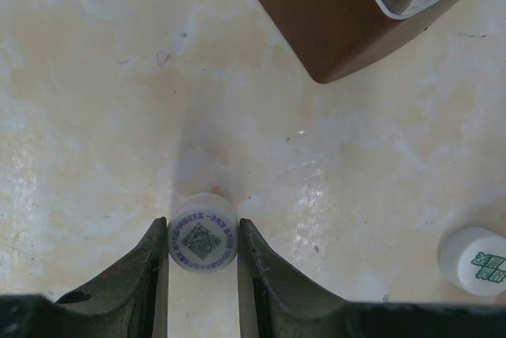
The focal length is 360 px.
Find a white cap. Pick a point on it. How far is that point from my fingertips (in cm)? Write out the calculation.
Where the fingertips would meet: at (206, 224), depth ≈ 14.9 cm
White cap: at (479, 257), depth ≈ 16.0 cm
Forward = object depth - fingertip depth = 16.0 - 14.9 = 1.1 cm
Right of the fingertips ≈ 12.3 cm
Down from the fingertips ≈ 1.7 cm
Distance = sqrt(forward^2 + right^2 + down^2) = sqrt(1.1^2 + 12.3^2 + 1.7^2) = 12.5 cm
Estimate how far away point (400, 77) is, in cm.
16.1
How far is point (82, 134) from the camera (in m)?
0.165
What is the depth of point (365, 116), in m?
0.163
